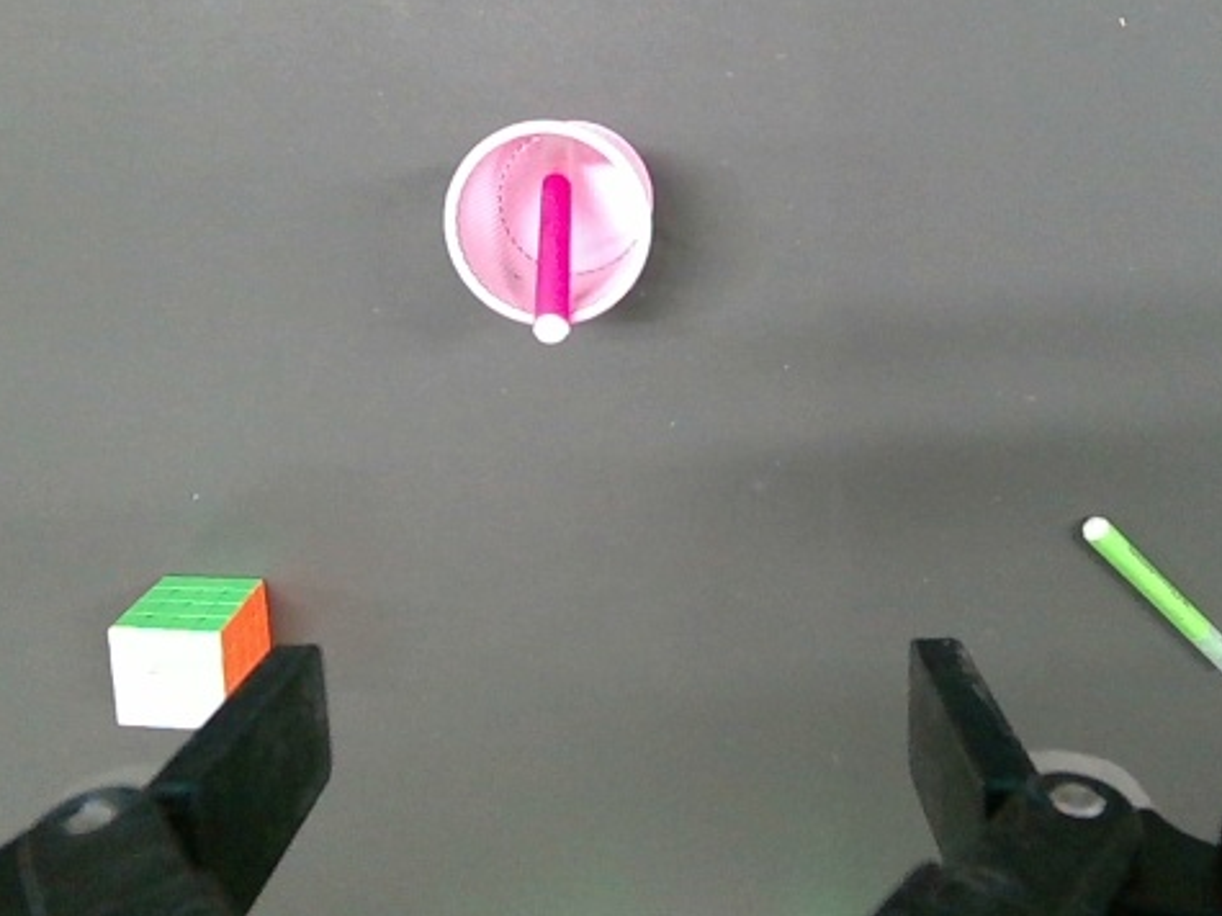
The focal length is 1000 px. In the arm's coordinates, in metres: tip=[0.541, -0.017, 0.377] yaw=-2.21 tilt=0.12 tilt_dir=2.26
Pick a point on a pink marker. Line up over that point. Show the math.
Pink marker: at (554, 307)
Going straight down, the gripper lands at: (685, 299)
Error right in the picture: about -0.052 m
Error up in the picture: about 0.018 m
Picture right, in the arm's axes = (cos(yaw), sin(yaw)) = (cos(-2.21), sin(-2.21)) = (-0.597, -0.803)
Picture up, in the arm's axes = (-sin(yaw), cos(yaw)) = (0.803, -0.597)
Move = error right * picture right + error up * picture up = -0.052 * (-0.597, -0.803) + 0.018 * (0.803, -0.597) = (0.045, 0.031) m
Goal = tip + move = (0.541, -0.017) + (0.045, 0.031) = (0.586, 0.014) m
Distance to move = sqrt(0.045^2 + 0.031^2) = 0.055 m
Lined up already (within 0.02 m)? 0.055 >= 0.02, so no
